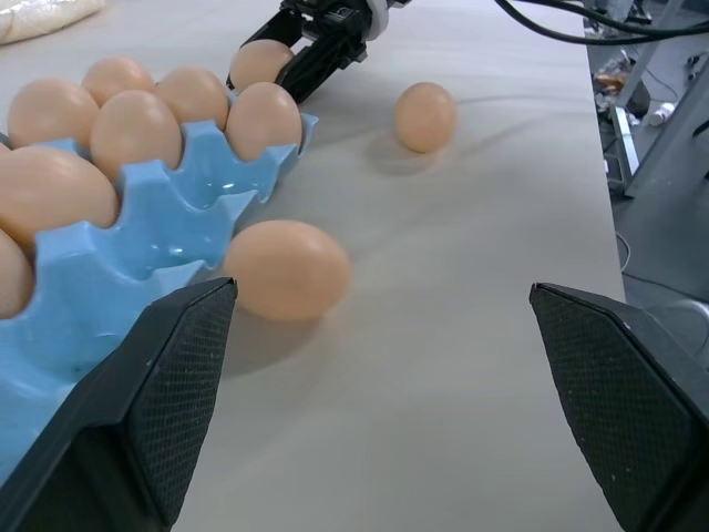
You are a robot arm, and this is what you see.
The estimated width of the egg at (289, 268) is 1.9 in.
